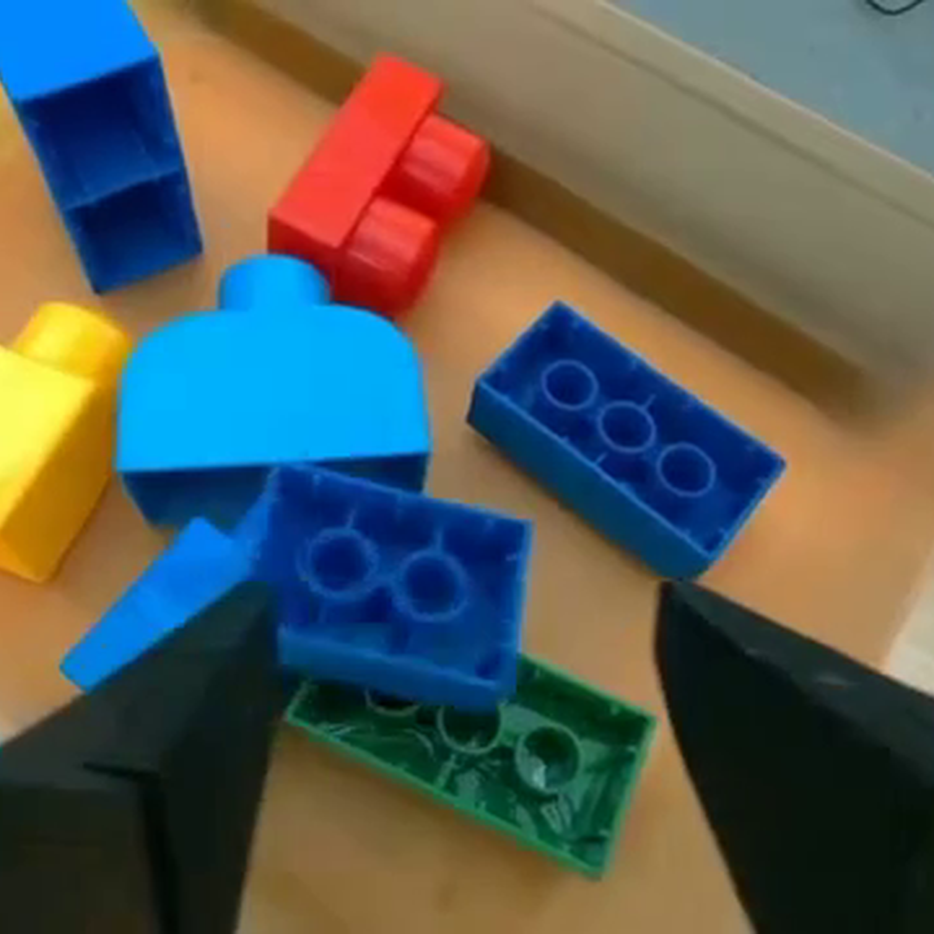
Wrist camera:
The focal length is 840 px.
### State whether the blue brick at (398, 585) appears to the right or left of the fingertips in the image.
left

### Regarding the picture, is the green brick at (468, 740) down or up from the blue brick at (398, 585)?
down

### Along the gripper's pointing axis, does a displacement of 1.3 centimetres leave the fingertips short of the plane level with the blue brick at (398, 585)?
yep

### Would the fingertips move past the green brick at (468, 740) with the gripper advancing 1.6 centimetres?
nope

